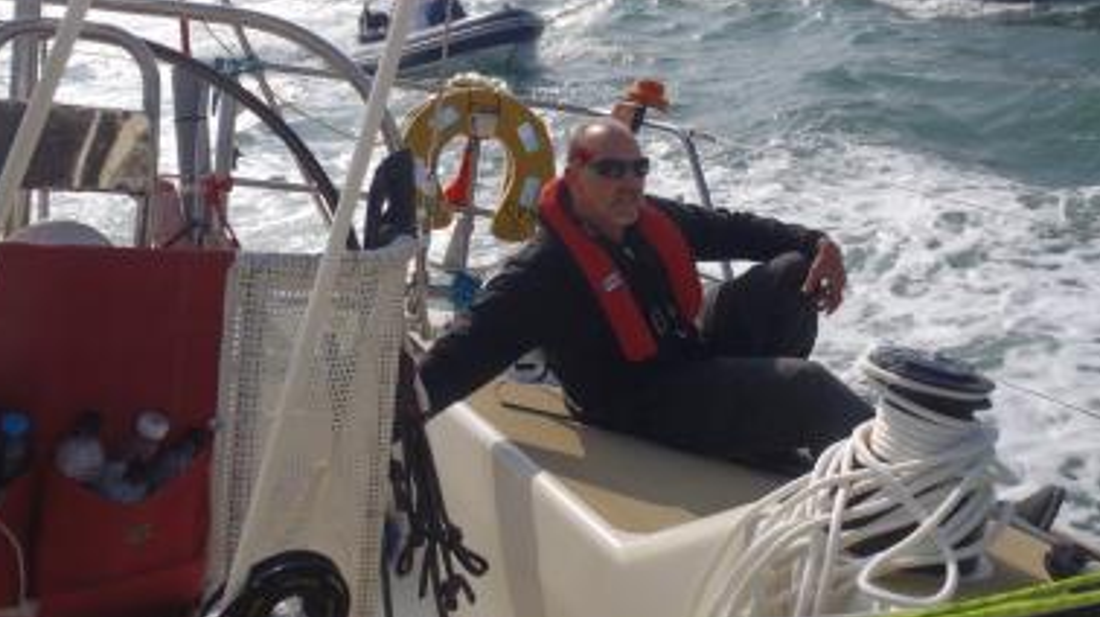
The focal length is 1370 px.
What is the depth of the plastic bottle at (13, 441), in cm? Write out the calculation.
Endpoints: (13, 410), (13, 479)
Actual span: about 7.4 cm
Span in the image = 479 - 410 = 69 px
Distance from the camera = focal length * actual span / span in the image = 1370 * 7.4 / 69 = 146.9 cm
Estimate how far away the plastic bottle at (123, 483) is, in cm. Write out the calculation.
Endpoints: (95, 485), (148, 485)
Actual span: about 6.0 cm
Span in the image = 148 - 95 = 53 px
Distance from the camera = focal length * actual span / span in the image = 1370 * 6.0 / 53 = 155.1 cm
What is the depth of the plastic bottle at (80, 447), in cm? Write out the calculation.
Endpoints: (87, 411), (87, 485)
Actual span: about 8.4 cm
Span in the image = 485 - 411 = 74 px
Distance from the camera = focal length * actual span / span in the image = 1370 * 8.4 / 74 = 155.5 cm
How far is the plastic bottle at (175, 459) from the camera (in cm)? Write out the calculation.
Endpoints: (147, 477), (210, 435)
Actual span: about 8.8 cm
Span in the image = sqrt((210 - 147)^2 + (477 - 435)^2) = 76 px
Distance from the camera = focal length * actual span / span in the image = 1370 * 8.8 / 76 = 158.6 cm
